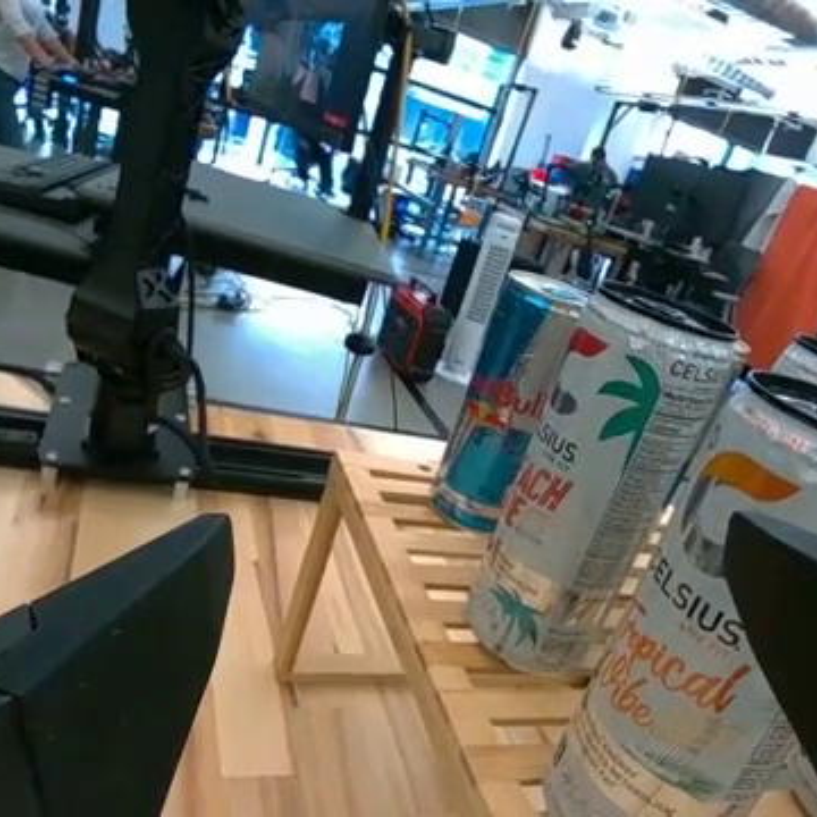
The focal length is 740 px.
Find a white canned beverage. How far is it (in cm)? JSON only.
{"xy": [647, 366], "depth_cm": 25.5}
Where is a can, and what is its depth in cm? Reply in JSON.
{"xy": [538, 307], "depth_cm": 35.4}
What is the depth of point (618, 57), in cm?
526.9
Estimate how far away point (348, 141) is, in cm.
99.3
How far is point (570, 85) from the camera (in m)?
5.326
